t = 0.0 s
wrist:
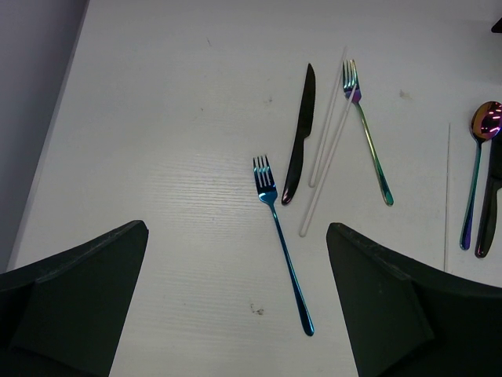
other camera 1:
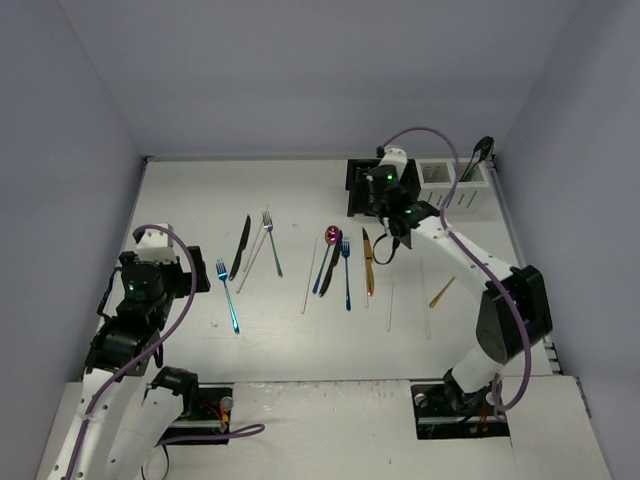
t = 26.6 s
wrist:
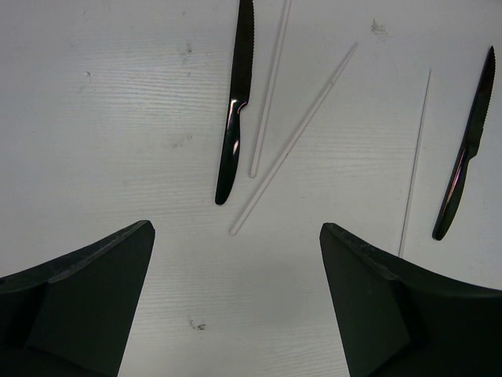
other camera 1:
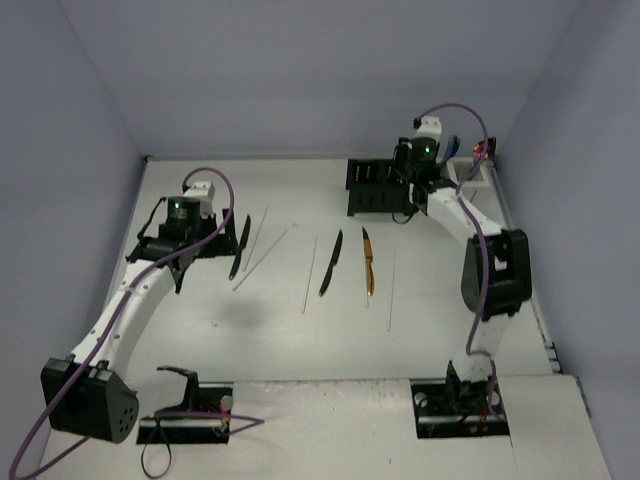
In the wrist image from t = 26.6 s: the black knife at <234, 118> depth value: 29.7 centimetres
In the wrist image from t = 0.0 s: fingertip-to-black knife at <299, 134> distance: 28.2 centimetres
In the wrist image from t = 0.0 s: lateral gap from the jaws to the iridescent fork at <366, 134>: right 16.4 centimetres
